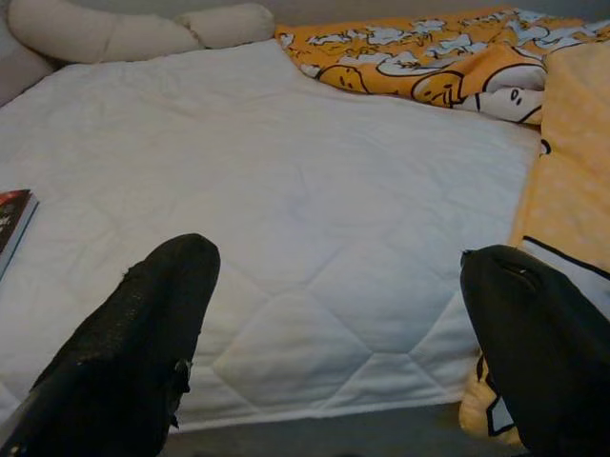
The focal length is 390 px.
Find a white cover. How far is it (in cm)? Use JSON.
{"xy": [315, 238], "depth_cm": 44.1}
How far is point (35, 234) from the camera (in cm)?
48.0
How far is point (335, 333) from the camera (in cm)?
37.2
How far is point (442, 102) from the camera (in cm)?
69.4
